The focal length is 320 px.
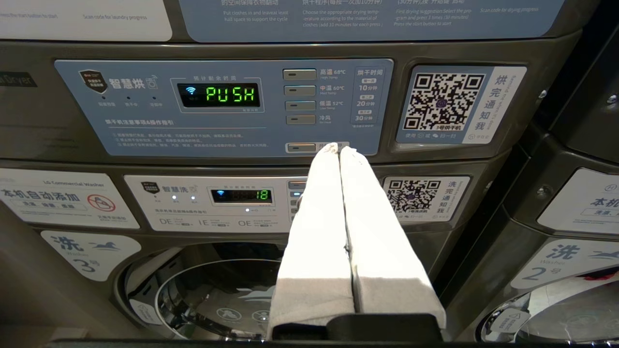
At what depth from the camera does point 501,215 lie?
477mm

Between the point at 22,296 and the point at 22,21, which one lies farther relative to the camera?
the point at 22,296

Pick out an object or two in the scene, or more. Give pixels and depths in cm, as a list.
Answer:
- washer door [218, 299]: 62.1 cm
- control panel [223, 109]: 28.6 cm

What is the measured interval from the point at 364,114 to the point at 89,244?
445mm

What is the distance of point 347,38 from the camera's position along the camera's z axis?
24.4 centimetres

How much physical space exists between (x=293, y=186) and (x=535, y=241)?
367mm

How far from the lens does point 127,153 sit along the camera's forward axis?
0.33m

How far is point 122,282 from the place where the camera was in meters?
0.57

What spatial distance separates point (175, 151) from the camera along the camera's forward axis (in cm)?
32.2

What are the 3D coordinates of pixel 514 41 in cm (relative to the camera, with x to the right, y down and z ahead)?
(16.5, -11.0, 25.4)

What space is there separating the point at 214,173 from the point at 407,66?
0.726ft

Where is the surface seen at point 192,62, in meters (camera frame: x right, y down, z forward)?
(-0.096, -0.093, 0.255)

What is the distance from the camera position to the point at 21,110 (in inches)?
11.73

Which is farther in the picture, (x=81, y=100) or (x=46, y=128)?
(x=46, y=128)

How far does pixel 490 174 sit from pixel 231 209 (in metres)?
0.32

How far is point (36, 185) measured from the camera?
377mm

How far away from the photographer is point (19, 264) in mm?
541

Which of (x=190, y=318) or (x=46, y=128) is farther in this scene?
(x=190, y=318)
